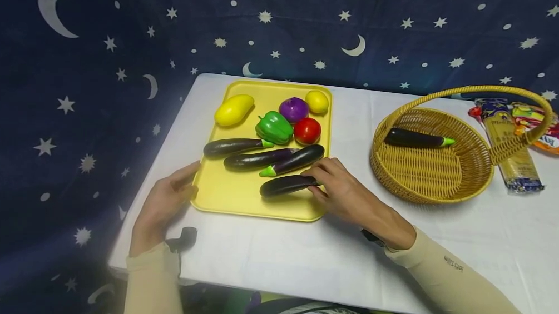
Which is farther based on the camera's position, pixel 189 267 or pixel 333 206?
pixel 189 267

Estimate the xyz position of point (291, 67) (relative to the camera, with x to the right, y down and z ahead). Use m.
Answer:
(0.037, -0.298, 0.766)

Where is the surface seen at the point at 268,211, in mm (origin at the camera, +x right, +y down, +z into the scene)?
(-23, 131, 570)

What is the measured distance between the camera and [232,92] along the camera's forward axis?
29.31 inches

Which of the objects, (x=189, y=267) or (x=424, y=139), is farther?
(x=424, y=139)

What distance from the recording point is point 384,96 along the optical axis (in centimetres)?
74.4

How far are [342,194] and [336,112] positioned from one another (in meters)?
0.366

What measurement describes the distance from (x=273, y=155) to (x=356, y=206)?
0.264 metres

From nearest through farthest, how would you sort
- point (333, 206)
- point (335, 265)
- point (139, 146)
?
point (333, 206) < point (335, 265) < point (139, 146)

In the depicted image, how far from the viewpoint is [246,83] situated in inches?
29.16

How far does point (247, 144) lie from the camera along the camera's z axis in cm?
62.9

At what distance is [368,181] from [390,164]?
78mm

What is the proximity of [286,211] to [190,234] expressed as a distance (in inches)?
7.97

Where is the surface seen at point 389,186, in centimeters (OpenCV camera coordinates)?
(24.7, 7.4, 57.5)

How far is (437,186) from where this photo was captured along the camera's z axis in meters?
0.589

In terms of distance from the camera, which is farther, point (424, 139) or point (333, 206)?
point (424, 139)

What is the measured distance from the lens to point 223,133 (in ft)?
2.262

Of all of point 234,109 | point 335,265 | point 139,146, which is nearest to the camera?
point 335,265

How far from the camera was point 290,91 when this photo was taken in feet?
2.386

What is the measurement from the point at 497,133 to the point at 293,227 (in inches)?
22.80

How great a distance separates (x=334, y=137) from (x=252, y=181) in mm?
245

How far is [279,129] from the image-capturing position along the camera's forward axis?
0.613 m

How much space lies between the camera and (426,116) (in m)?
0.630
